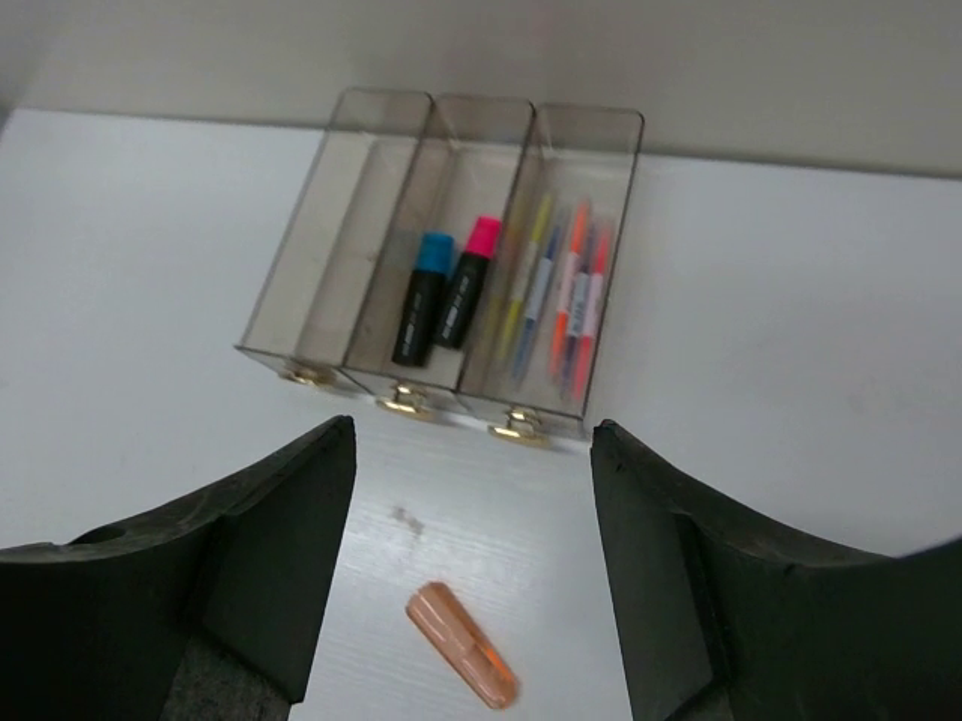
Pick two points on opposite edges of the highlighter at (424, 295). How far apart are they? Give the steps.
True size ~ 10.4 cm
Edge pixels: (409, 365), (438, 233)
Size in the image = sqrt((438 - 409)**2 + (365 - 233)**2) = 135 px
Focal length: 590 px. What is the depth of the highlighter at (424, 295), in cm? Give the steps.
Distance from the camera = focal length * true size / size in the image = 590 * 10.4 / 135 = 45.5 cm
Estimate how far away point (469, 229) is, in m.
0.470
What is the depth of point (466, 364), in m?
0.381
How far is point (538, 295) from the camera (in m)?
0.433
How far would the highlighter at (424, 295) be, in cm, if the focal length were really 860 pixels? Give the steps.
Distance from the camera = focal length * true size / size in the image = 860 * 10.4 / 135 = 66.3 cm
